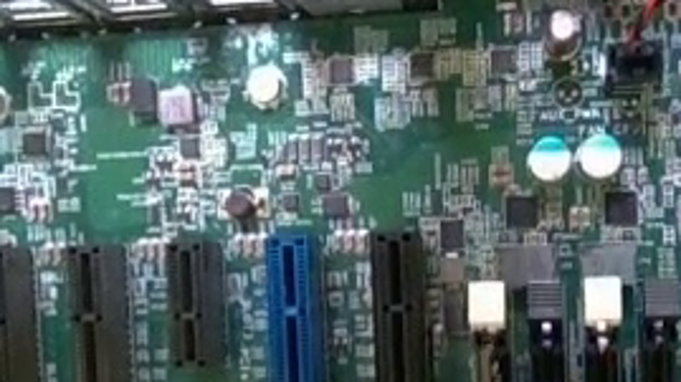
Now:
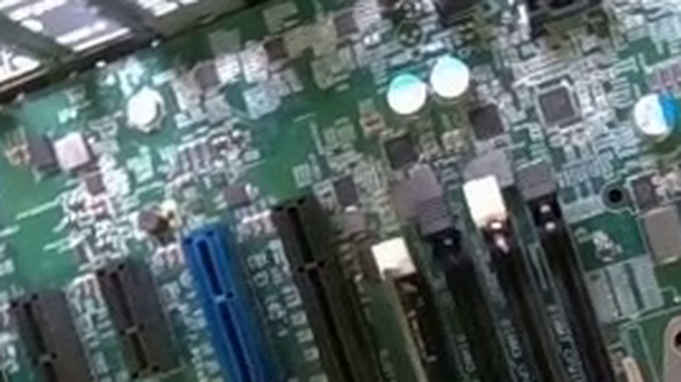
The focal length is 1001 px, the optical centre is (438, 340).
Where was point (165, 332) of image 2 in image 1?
[220, 324]
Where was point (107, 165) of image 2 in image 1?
[209, 131]
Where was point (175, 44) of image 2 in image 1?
[316, 26]
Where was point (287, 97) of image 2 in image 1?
[419, 118]
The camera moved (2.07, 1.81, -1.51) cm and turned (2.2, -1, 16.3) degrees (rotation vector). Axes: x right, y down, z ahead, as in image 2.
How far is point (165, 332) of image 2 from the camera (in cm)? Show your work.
Match in image 1: (220, 324)
Lens distortion: small
Corrected for the turn = (220, 324) rotated by (-2.2, 1, -16.3) degrees = (247, 421)
Shift in y = 421 - 332 = 89 px
Pixels from centre = 421 - 340 = 81 px
Depth = (focal length · move down - pixels from centre · move ahead) / shift = (1001 · 1.81 - 81 · (-1.51)) / 89 = (1811.81 - (-122.31)) / 89 = 1934.12 / 89 = 21.7 cm
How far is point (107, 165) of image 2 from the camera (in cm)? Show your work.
Match in image 1: (209, 131)
Lens distortion: small
Corrected for the turn = (209, 131) rotated by (-2.2, 1, -16.3) degrees = (185, 240)
Shift in x = 185 - 107 = 78 px
Pixels from centre = 185 - 438 = -253 px
Depth = (focal length · move right - pixels from centre · move ahead) / shift = (1001 · 2.07 - (-253) · (-1.51)) / 78 = (2072.07 - 382.03) / 78 = 1690.04 / 78 = 21.7 cm
